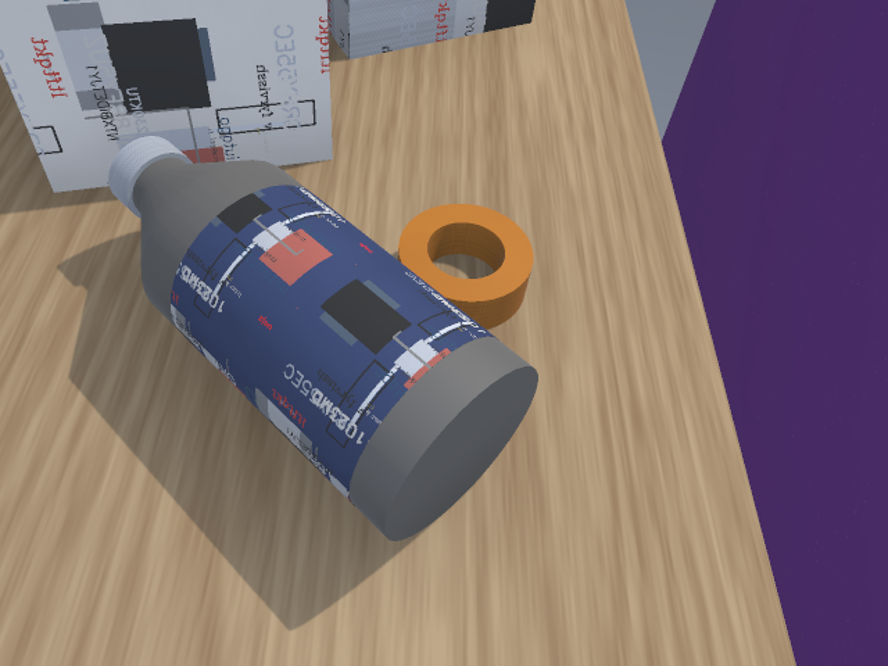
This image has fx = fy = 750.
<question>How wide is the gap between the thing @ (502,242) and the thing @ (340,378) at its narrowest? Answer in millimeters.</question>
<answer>17 mm</answer>
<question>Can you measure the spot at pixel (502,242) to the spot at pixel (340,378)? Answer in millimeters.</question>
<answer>123 mm</answer>
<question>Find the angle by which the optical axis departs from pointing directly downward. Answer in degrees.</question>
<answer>38°</answer>
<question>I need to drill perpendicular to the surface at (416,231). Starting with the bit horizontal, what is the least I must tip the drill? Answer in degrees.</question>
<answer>90°</answer>
